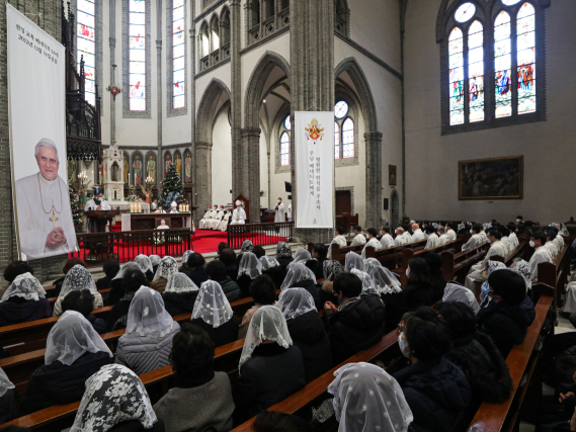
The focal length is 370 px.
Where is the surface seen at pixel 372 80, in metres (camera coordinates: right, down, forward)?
(3.86, -6.22, 16.94)

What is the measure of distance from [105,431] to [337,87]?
64.1 ft

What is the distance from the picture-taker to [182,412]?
1752mm

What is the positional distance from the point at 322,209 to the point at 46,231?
693 cm

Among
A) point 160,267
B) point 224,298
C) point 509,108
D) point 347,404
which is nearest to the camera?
point 347,404

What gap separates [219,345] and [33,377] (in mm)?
1218

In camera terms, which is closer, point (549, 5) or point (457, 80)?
point (549, 5)

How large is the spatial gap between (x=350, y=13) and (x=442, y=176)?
27.7ft

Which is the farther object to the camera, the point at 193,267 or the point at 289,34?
the point at 289,34

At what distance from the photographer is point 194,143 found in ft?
65.0

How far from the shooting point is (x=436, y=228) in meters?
12.6

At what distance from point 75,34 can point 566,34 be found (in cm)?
2254

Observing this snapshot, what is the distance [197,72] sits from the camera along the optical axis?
19.6 m

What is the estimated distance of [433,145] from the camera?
59.1 ft

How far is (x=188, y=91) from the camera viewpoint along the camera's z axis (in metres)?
20.8

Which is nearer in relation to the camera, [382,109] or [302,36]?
[302,36]

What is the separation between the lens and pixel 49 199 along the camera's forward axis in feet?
19.7

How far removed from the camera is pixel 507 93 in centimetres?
1570

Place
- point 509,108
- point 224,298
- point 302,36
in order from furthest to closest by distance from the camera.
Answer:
point 509,108
point 302,36
point 224,298

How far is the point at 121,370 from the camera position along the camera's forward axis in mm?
1387

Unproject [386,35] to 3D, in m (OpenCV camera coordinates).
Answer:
(4.82, -8.85, 18.13)

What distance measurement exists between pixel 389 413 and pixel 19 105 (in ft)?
20.9

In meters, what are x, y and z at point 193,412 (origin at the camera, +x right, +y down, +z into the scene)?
(-0.45, 0.94, 1.78)
